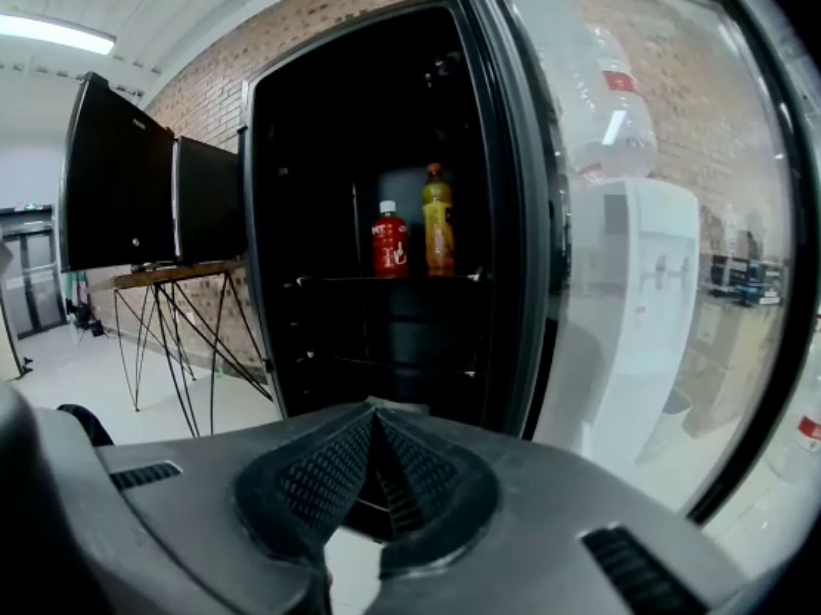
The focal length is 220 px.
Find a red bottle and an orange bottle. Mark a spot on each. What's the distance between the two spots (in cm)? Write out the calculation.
Red bottle: at (389, 241), depth ≈ 41.2 cm
Orange bottle: at (436, 223), depth ≈ 41.1 cm
Gap in the image plane ≈ 9.8 cm
Depth gap = 41.2 - 41.1 = 0.1 cm
Total distance = √(gap in the image plane² + depth gap²) = √(9.8² + 0.1²) = 9.8 cm
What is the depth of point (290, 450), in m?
0.063
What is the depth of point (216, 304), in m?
1.326
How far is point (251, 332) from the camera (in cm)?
123.5
